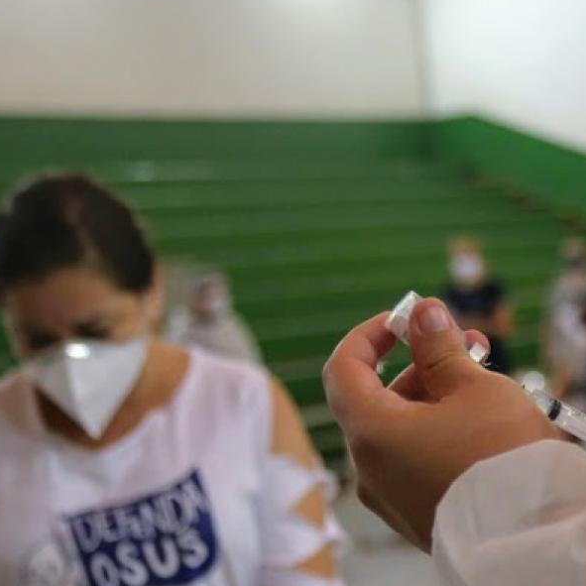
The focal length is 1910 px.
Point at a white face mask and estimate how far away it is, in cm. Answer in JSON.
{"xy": [89, 379], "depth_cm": 244.3}
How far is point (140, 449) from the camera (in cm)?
245.5
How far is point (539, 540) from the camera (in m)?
1.508
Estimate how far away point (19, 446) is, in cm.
245.1
